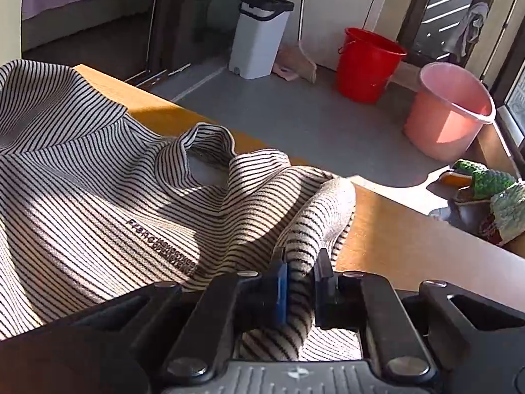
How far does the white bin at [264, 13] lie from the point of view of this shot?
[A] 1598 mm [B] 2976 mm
A
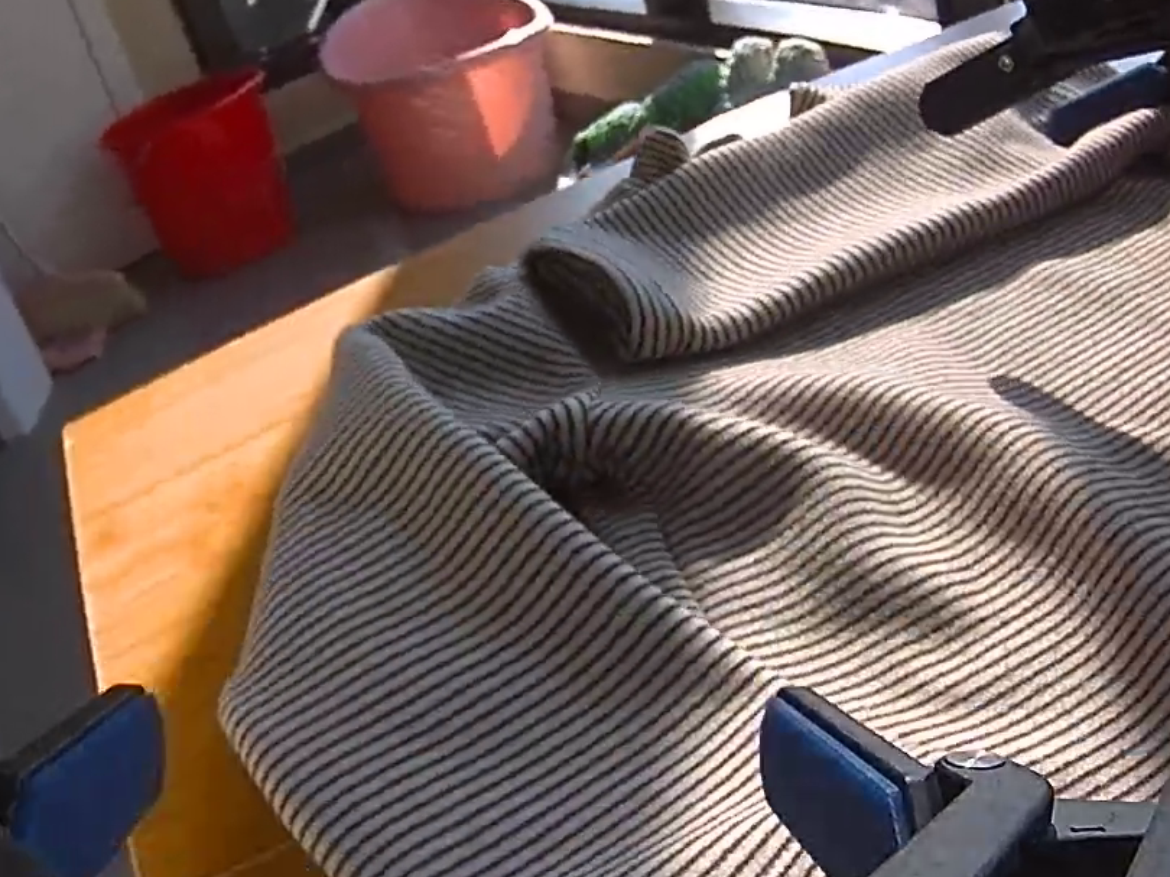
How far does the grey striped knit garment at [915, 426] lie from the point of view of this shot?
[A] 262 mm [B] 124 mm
A
